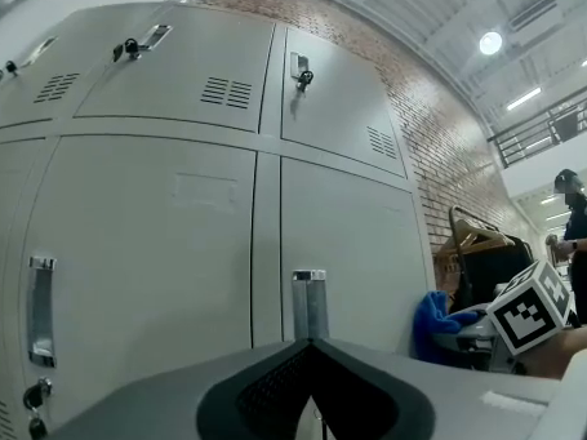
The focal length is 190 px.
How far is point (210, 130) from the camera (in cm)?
20.6
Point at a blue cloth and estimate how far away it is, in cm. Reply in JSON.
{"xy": [434, 324], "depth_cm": 23.7}
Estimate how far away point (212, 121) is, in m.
0.210
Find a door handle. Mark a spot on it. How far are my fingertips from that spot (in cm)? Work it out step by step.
Where the fingertips would meet: at (324, 335), depth ≈ 11.0 cm
Door handle: at (310, 303), depth ≈ 21.2 cm
Ahead = object depth − fingertip depth = 21.2 − 11.0 = 10.2 cm
Right of the fingertips ≈ -0.9 cm
Down from the fingertips ≈ 1.1 cm
Total distance = √(ahead² + right² + down²) = √(10.2² + (-0.9)² + 1.1²) = 10.3 cm
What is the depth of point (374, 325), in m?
0.244
